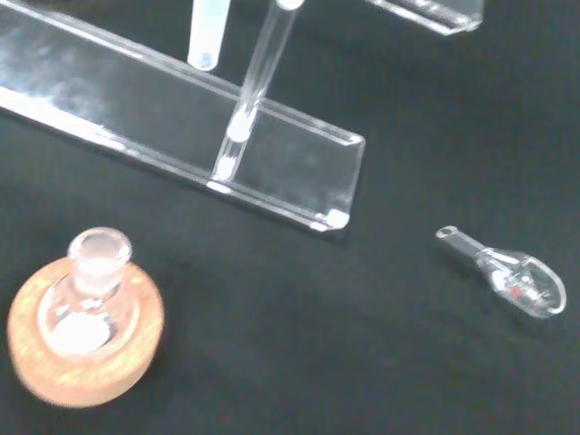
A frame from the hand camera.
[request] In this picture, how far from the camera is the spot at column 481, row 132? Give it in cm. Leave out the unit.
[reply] 57.6
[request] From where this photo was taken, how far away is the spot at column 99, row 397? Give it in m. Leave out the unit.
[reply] 0.334
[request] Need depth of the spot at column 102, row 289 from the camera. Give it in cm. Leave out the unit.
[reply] 31.8
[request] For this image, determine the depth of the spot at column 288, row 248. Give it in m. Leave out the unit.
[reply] 0.440
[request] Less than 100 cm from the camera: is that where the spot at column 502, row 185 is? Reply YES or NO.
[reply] YES
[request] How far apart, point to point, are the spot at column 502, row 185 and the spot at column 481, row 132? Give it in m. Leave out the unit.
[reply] 0.060
